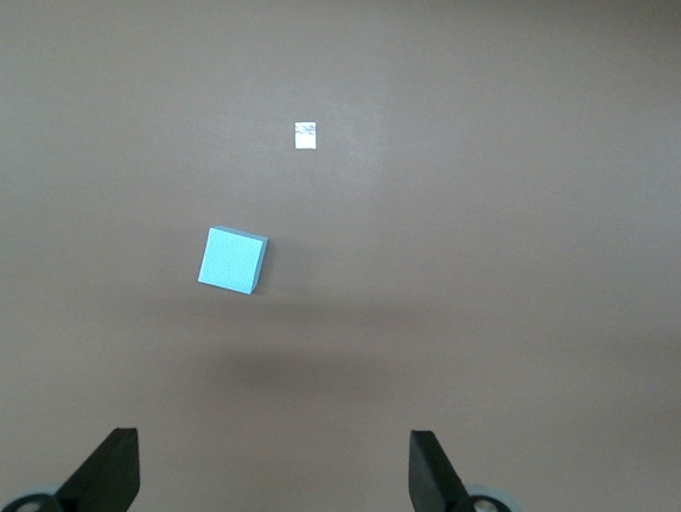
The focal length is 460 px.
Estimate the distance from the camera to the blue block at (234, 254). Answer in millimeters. approximately 503 mm
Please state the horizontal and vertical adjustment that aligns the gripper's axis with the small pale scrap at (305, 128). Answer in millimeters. right 10 mm / up 189 mm
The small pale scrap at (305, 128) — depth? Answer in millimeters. approximately 540 mm
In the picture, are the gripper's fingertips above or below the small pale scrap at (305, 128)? below
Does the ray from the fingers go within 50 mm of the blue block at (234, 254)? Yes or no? no
